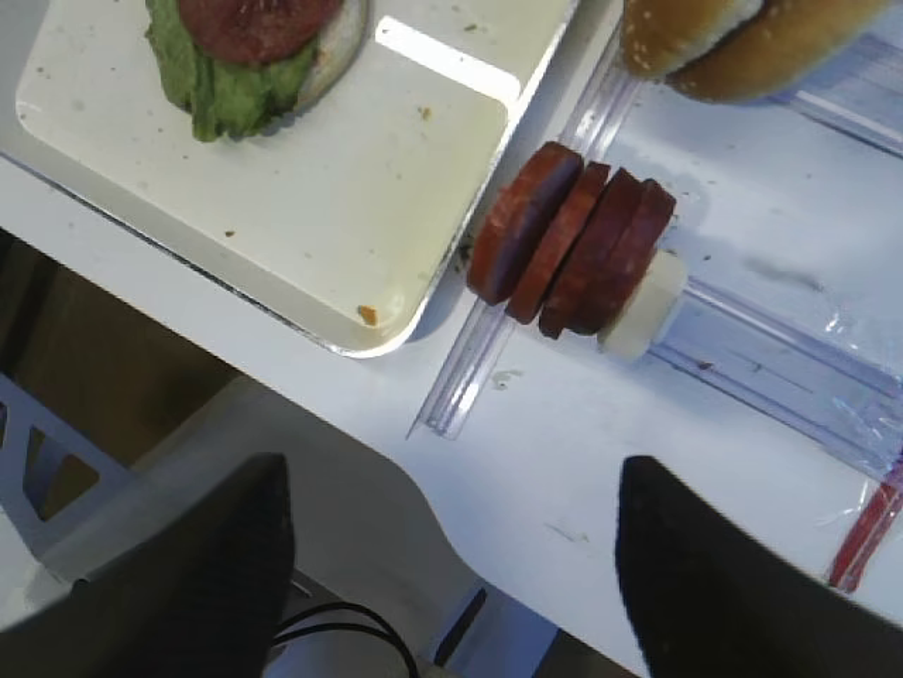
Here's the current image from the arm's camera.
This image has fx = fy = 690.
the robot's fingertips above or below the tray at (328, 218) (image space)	below
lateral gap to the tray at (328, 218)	0.056 meters left
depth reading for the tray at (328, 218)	0.312 meters
